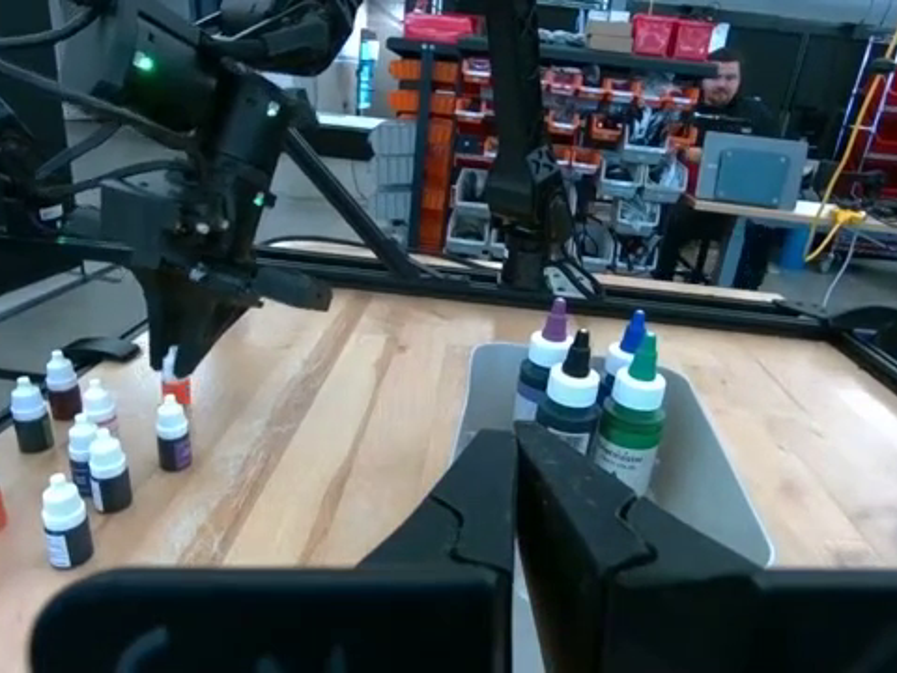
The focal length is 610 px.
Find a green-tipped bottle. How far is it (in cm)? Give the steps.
Location: (623, 449)
Endpoints: (605, 404), (665, 418)
Size in the image = sqrt((665 - 605)**2 + (418 - 404)**2) = 62 px
Actual size ~ 3.3 cm
Distance = focal length * actual size / size in the image = 610 * 3.3 / 62 = 32.5 cm
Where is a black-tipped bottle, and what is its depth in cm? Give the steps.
Location: (569, 412)
Endpoints: (550, 380), (597, 396)
Size in the image = sqrt((597 - 550)**2 + (396 - 380)**2) = 50 px
Actual size ~ 2.8 cm
Distance = focal length * actual size / size in the image = 610 * 2.8 / 50 = 34.2 cm
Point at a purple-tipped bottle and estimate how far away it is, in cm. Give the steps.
Location: (548, 343)
Endpoints: (514, 415), (566, 311)
Size in the image = sqrt((566 - 514)**2 + (415 - 311)**2) = 116 px
Actual size ~ 7.2 cm
Distance = focal length * actual size / size in the image = 610 * 7.2 / 116 = 37.9 cm
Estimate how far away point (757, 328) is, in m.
0.707
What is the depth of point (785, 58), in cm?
408.2
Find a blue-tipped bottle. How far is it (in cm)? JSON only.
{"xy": [619, 357], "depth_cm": 36.0}
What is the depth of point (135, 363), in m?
0.497
